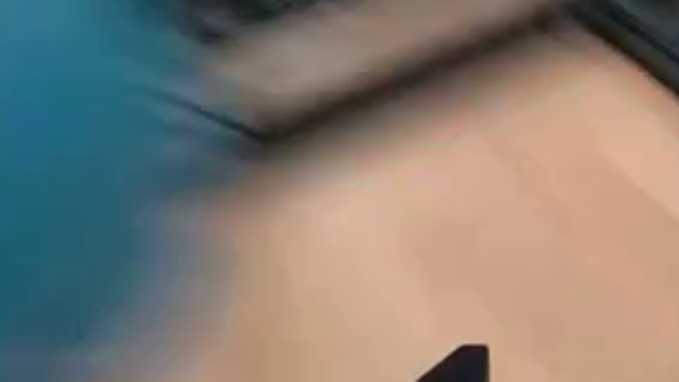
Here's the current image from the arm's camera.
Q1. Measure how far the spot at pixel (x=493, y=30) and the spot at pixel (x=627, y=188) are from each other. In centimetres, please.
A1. 20.7

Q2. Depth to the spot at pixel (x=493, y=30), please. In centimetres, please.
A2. 57.9

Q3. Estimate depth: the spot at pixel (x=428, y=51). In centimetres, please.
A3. 58.0

